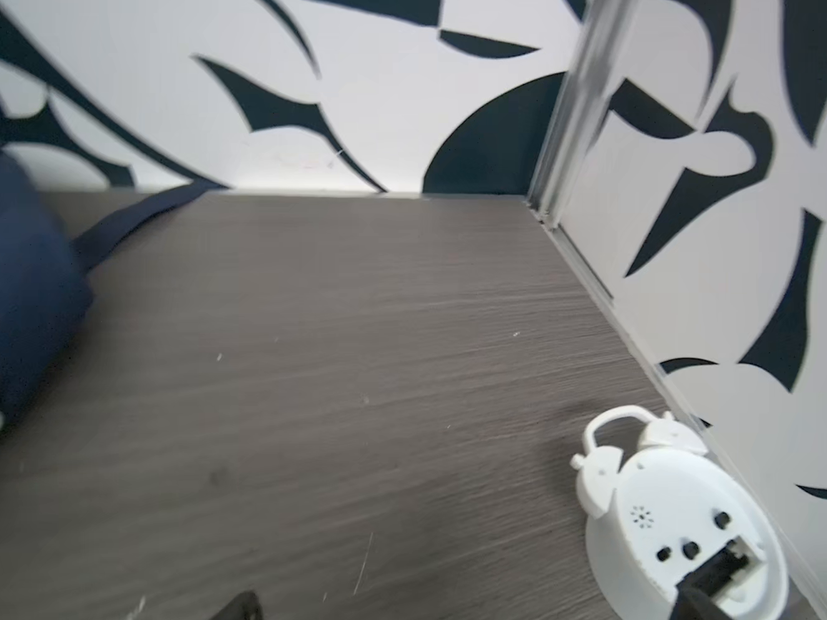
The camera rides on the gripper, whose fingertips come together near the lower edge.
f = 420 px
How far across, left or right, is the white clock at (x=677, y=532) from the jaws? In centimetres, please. right 10.2
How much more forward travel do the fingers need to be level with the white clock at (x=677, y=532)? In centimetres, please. 8.7
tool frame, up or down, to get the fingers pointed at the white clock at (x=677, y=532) down
